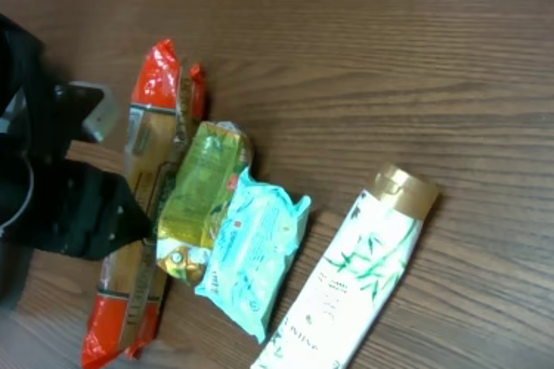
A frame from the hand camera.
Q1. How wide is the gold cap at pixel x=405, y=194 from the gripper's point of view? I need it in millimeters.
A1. Maybe 25 mm.

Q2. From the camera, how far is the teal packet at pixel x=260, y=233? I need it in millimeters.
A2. The depth is 403 mm.

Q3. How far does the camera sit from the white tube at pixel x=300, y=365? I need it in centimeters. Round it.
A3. 36 cm from the camera.

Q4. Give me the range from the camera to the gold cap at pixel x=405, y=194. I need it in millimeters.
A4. Somewhere near 329 mm.

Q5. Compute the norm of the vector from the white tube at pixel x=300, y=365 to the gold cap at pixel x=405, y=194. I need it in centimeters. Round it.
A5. About 15 cm, straight-line.

